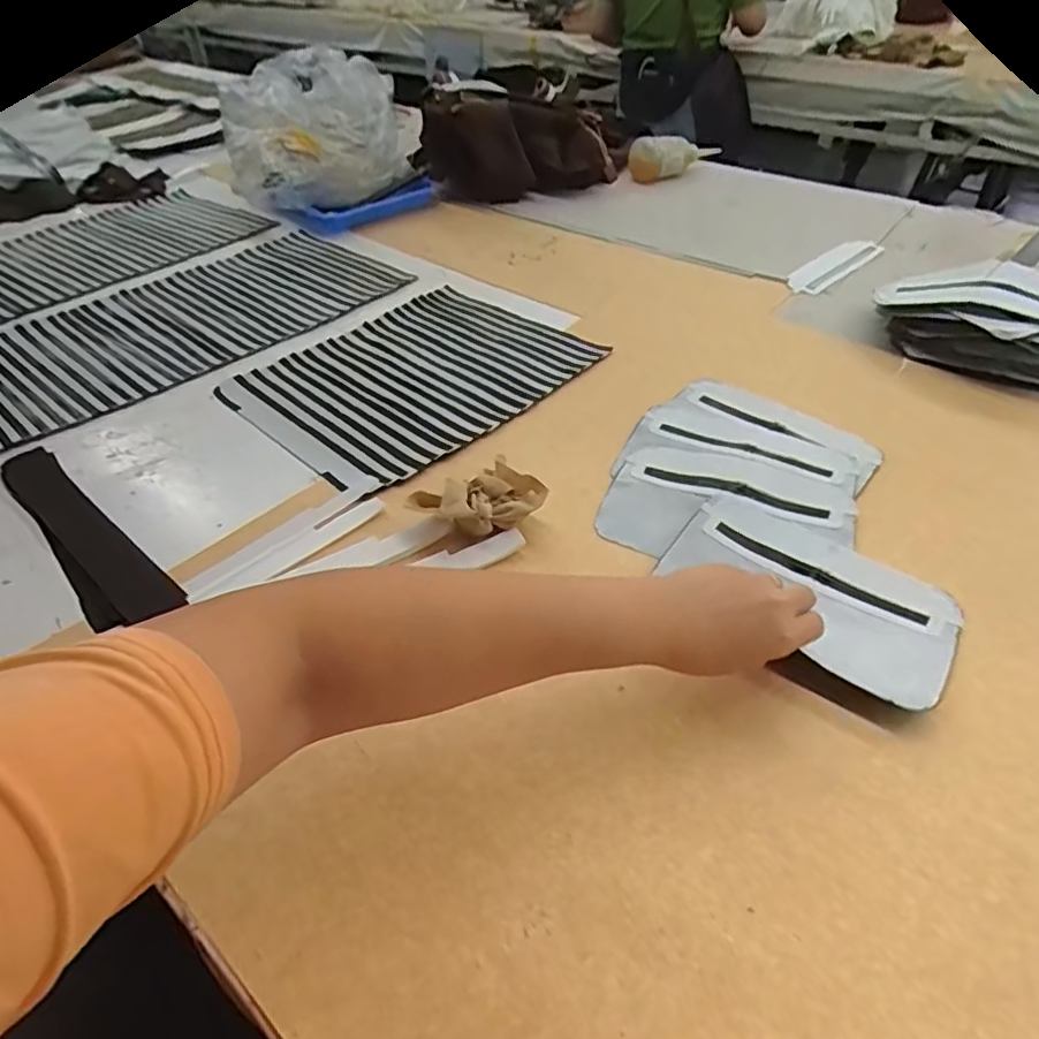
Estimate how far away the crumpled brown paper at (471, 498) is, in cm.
53.4
